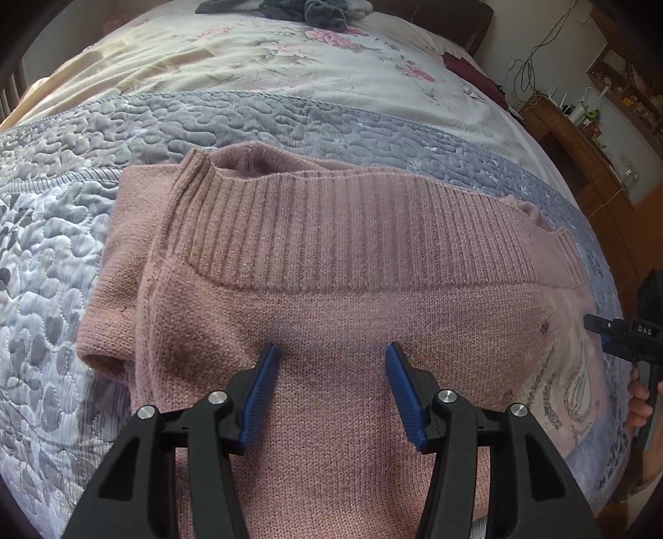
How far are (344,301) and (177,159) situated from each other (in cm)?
19.1

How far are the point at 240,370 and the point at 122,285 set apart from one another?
75mm

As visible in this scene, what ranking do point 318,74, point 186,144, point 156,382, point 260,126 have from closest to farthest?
point 156,382, point 186,144, point 260,126, point 318,74

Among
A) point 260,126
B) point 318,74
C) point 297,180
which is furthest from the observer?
point 318,74

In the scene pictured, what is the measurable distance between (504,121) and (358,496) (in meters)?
0.87

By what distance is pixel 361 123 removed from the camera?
276mm

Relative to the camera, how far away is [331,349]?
0.401 feet

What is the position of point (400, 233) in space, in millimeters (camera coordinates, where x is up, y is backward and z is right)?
(29, -143, 40)

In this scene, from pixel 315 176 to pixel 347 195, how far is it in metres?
0.03

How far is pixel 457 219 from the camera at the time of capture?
0.510ft

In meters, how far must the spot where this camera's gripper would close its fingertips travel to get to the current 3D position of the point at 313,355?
0.01

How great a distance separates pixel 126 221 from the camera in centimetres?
11.6

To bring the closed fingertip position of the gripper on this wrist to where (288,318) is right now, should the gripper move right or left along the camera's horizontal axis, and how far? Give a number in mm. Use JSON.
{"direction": "left", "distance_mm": 21}

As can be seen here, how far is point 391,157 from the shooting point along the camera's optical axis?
10.08 inches

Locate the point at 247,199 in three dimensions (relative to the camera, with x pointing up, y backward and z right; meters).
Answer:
(0.049, -0.139, -0.049)

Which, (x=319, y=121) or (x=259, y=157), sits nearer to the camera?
(x=259, y=157)

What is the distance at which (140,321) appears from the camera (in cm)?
8.6

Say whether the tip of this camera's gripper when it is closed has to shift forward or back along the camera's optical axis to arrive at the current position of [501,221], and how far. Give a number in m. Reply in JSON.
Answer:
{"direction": "forward", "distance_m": 0.036}

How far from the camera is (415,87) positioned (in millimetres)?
397

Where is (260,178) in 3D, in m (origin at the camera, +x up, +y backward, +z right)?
(0.064, -0.145, -0.044)

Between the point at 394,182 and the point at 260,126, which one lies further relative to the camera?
the point at 260,126

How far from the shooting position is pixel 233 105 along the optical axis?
0.22 m

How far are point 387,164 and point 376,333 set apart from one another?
0.647ft

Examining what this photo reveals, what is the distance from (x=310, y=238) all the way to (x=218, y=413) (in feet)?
0.32

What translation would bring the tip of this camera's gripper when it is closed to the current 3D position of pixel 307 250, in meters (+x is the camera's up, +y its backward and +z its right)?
(0.052, -0.004, -0.012)

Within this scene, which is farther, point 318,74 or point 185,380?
point 318,74

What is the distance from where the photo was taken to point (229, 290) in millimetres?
119
